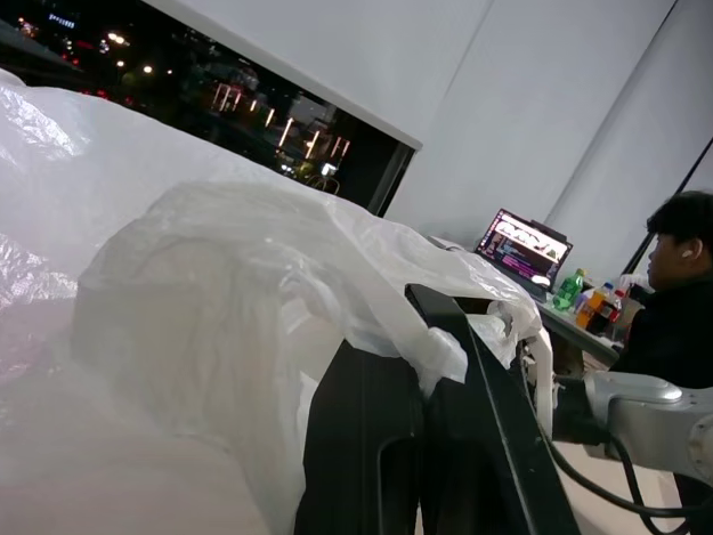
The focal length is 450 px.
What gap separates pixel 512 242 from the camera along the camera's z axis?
1670 mm

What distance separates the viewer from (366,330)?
7.3cm

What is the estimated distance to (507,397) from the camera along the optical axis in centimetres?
6.3

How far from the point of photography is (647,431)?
0.997 ft

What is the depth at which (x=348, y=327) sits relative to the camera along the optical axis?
73 millimetres

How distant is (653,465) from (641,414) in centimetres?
3.6

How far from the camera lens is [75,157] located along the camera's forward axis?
191 millimetres

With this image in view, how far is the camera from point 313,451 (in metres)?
0.060

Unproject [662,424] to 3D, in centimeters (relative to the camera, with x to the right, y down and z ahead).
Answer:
(20.3, 10.5, 29.8)

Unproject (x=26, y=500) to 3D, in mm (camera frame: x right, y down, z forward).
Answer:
(-114, 80, 154)

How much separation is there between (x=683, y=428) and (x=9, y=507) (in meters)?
0.358

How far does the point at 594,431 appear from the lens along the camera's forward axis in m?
0.322

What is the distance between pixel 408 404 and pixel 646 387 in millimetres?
325

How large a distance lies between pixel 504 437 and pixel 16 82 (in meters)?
0.221

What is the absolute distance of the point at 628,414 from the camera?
1.018 feet

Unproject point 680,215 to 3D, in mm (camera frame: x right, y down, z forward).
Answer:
(697, -113, 969)

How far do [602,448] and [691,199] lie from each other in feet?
2.861
